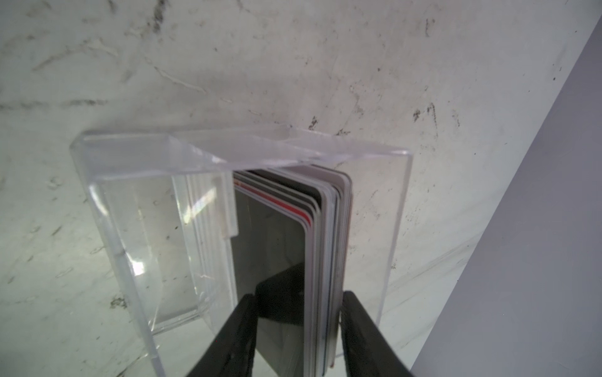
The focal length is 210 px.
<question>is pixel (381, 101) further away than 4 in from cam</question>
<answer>yes</answer>
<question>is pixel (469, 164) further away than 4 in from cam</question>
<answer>yes</answer>
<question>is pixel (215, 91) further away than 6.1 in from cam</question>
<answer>no</answer>
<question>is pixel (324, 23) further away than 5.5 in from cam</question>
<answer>no</answer>
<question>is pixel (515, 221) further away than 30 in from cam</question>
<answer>no</answer>
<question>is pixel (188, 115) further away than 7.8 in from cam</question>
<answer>no</answer>
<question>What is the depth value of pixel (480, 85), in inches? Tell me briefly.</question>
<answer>I'd estimate 7.6 in.</answer>
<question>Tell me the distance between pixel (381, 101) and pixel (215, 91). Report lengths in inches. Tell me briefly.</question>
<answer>roughly 4.3 in</answer>
